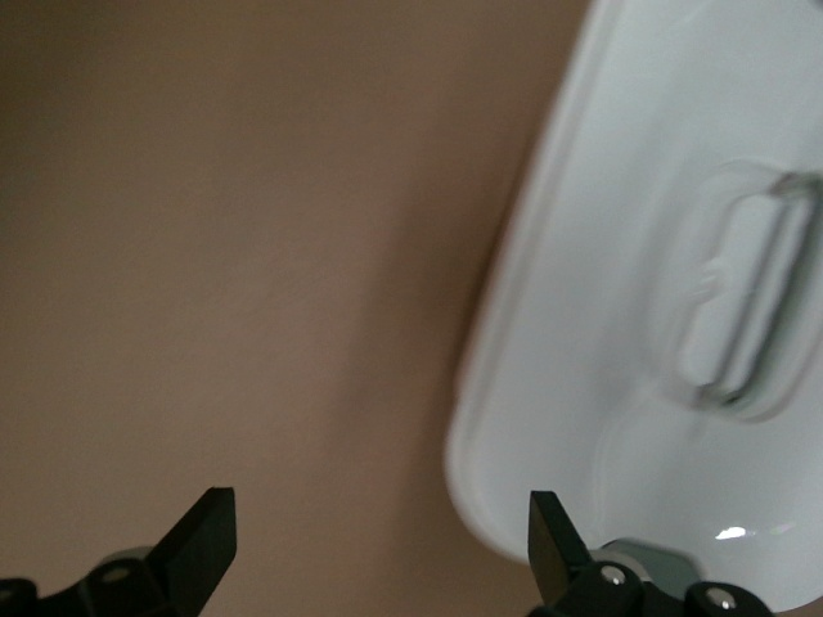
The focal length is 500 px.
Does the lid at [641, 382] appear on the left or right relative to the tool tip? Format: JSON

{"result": "right"}

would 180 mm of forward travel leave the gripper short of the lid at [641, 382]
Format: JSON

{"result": false}

